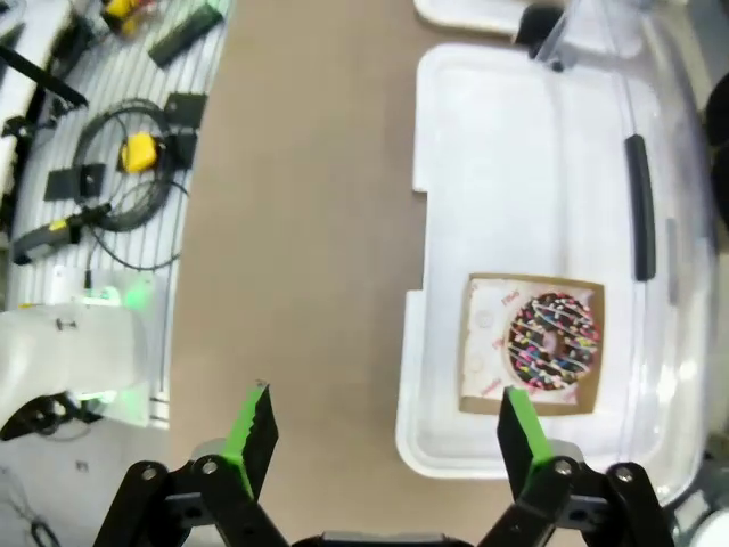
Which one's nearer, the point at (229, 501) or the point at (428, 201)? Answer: point at (229, 501)
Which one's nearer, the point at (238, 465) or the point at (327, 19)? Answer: point at (238, 465)
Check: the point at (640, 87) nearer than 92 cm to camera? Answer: yep
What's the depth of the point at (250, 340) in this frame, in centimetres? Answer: 42.0
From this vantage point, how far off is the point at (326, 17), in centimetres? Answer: 44.9
